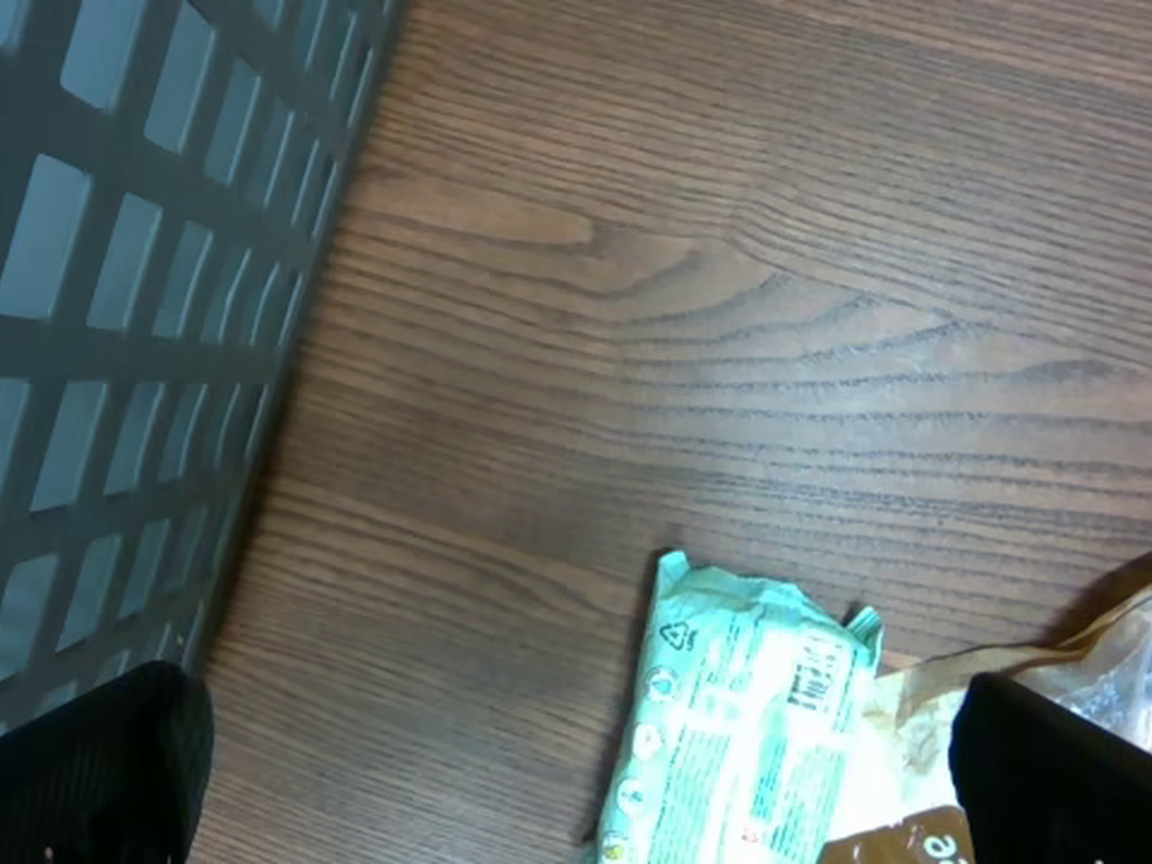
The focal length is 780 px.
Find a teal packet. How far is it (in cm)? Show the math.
Pixel: (754, 673)
Edge pixels: (634, 706), (846, 757)
Apparent size = sqrt((846 - 634)^2 + (757 - 706)^2) = 218 px
Actual size ≈ 7.1 cm
Depth = focal length * actual size / apparent size = 780 * 7.1 / 218 = 25.4 cm
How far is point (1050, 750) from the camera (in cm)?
7.7
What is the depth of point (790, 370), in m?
0.28
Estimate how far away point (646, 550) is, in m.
0.28
